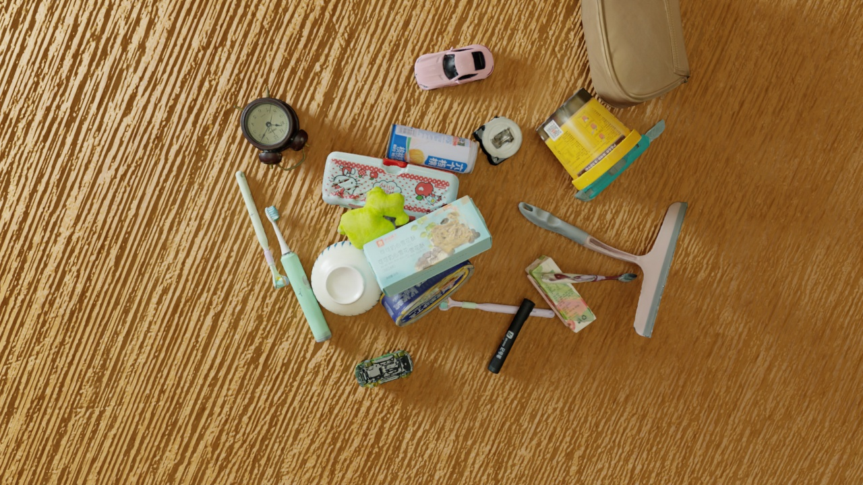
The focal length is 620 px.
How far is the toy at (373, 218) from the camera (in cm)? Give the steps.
Opposite edges: (340, 233), (403, 197)
True size: about 10.8 cm
Size in pixels = sqrt((403 - 340)^2 + (233 - 197)^2) = 73 px
Distance = focal length * true size / size in pixels = 620 * 10.8 / 73 = 91.7 cm
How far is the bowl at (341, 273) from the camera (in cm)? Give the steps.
Opposite edges: (328, 246), (361, 313)
True size: about 11.4 cm
Size in pixels = sqrt((361 - 328)^2 + (313 - 246)^2) = 75 px
Distance = focal length * true size / size in pixels = 620 * 11.4 / 75 = 94.2 cm
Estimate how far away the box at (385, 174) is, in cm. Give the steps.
Opposite edges: (323, 176), (457, 198)
True size: about 20.4 cm
Size in pixels = sqrt((457 - 323)^2 + (198 - 176)^2) = 136 px
Distance = focal length * true size / size in pixels = 620 * 20.4 / 136 = 93.0 cm
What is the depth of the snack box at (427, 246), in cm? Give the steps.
Opposite edges: (373, 273), (484, 219)
True size: about 17.7 cm
Size in pixels = sqrt((484 - 373)^2 + (273 - 219)^2) = 123 px
Distance = focal length * true size / size in pixels = 620 * 17.7 / 123 = 89.2 cm
